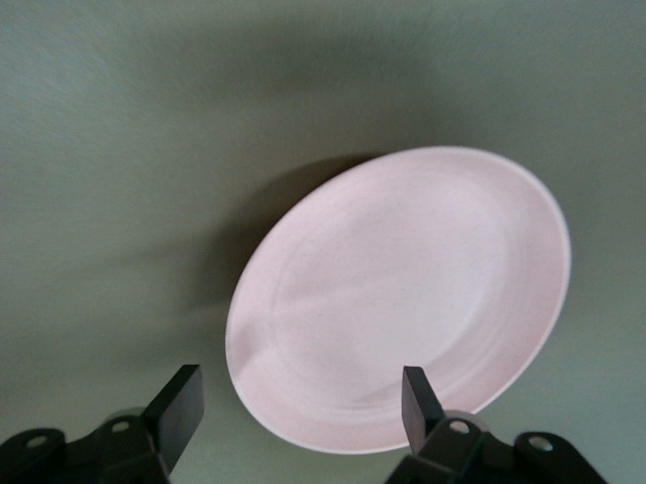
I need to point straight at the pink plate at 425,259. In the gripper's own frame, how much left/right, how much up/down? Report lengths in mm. Move 69 millimetres to the right and 48 millimetres up.
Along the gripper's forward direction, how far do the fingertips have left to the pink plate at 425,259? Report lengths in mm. 73 millimetres more.
